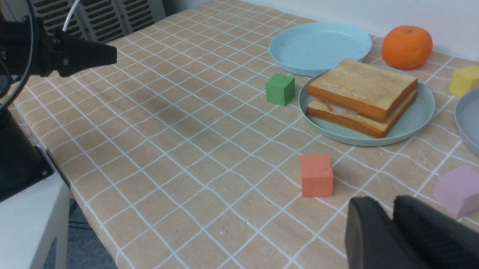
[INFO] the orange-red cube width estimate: 34 millimetres
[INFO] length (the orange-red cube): 48 millimetres
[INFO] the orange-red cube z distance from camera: 383 millimetres
